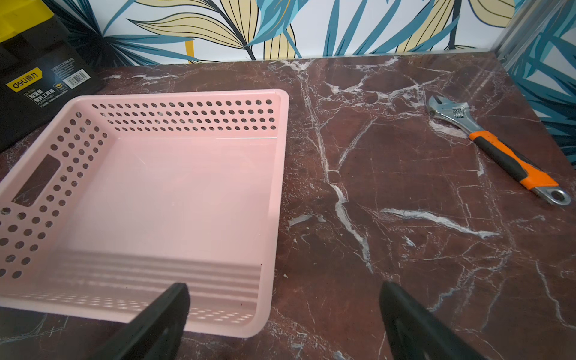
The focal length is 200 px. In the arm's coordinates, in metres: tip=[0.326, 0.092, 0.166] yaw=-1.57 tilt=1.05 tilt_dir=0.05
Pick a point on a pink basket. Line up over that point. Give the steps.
Pink basket: at (141, 194)
Going straight down, the gripper lands at: (295, 309)
Offset right in the picture: about -0.234 m
Offset up in the picture: about 0.140 m
Picture right, in the arm's axes = (cos(yaw), sin(yaw)) = (cos(-1.57), sin(-1.57)) = (0.001, -1.000)
Picture up, in the arm's axes = (-sin(yaw), cos(yaw)) = (1.000, 0.001)
Move = offset right * picture right + offset up * picture up = -0.234 * (0.001, -1.000) + 0.140 * (1.000, 0.001) = (0.140, 0.234) m
Goal = tip + move = (0.326, 0.092) + (0.140, 0.234) = (0.466, 0.326) m
Distance to move = sqrt(0.140^2 + 0.234^2) = 0.273 m
Lined up before moving (within 0.02 m)? 0.273 >= 0.02, so no
